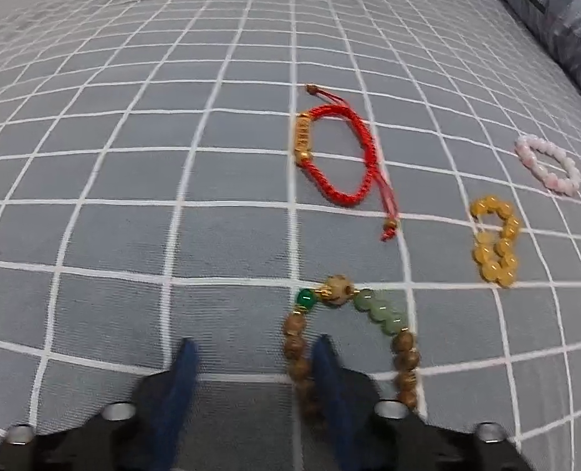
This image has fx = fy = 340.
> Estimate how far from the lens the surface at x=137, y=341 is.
11 cm
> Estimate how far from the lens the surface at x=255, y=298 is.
12 cm
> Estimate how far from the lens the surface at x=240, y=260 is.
13 cm
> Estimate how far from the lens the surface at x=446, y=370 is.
12 cm
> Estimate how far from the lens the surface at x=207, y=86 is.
21 cm
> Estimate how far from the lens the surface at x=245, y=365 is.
11 cm
